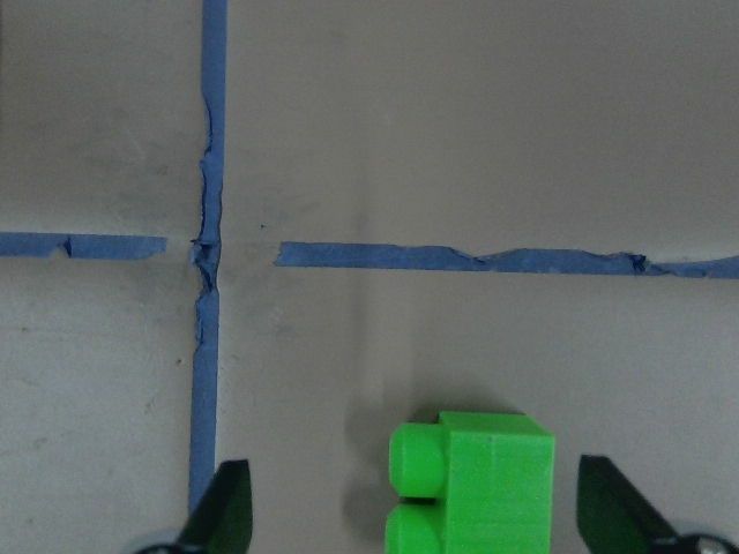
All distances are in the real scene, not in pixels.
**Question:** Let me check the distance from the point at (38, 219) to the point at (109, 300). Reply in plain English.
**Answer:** I get 44 millimeters.

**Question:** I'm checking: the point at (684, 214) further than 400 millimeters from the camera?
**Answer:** No.

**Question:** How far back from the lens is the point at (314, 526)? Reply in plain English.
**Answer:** Approximately 222 millimeters.

